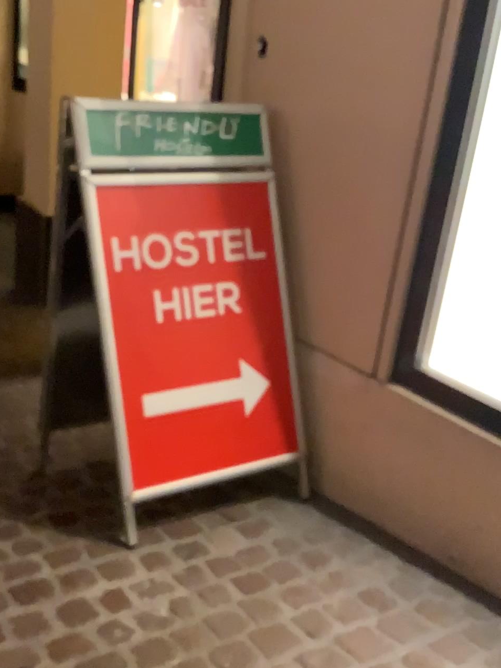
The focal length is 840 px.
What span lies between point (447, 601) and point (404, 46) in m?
1.39

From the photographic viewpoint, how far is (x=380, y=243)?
7.65 ft

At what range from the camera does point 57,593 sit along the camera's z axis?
201cm

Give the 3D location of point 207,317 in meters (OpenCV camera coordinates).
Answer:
(-0.12, -0.05, 2.39)

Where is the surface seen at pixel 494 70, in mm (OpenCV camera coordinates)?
(621, -672, 2201)

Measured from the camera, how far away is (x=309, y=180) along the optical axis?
2490mm

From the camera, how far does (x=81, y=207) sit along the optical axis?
7.25 feet

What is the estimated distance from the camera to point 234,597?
2.03 meters

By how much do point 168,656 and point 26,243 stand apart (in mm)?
3214

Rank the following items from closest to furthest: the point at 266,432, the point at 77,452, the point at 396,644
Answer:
1. the point at 396,644
2. the point at 266,432
3. the point at 77,452

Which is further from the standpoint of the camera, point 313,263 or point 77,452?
point 77,452

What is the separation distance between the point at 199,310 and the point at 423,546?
0.89 meters

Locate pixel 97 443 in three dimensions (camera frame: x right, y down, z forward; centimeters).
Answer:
(-51, 37, 280)

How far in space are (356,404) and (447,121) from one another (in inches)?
32.2

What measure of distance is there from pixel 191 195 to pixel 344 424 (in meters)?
0.80

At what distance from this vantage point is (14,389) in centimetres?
326

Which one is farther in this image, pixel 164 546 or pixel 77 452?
pixel 77 452

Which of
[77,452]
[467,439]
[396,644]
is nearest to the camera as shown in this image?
[396,644]

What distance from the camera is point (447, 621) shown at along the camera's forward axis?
1.97m

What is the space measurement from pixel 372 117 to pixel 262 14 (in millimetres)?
574

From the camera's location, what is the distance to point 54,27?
169 inches

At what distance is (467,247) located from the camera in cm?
233
